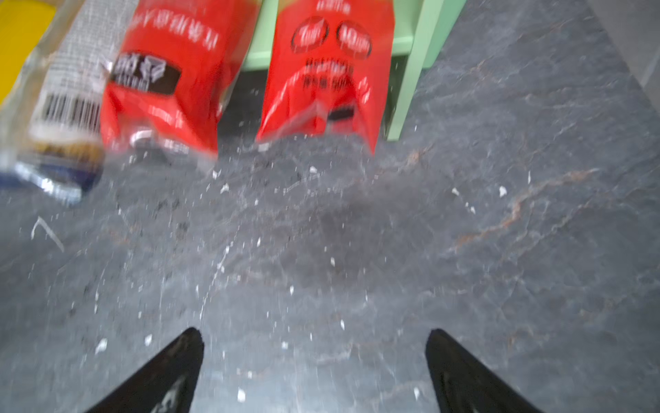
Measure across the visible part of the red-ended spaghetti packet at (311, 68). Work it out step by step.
True size ≈ 6.6 cm
Edges: (270, 64), (388, 77)
Apparent size = √((388 - 270)² + (77 - 64)²) = 119 px
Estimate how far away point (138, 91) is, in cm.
12.0
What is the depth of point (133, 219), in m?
0.288
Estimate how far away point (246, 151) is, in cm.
30.1
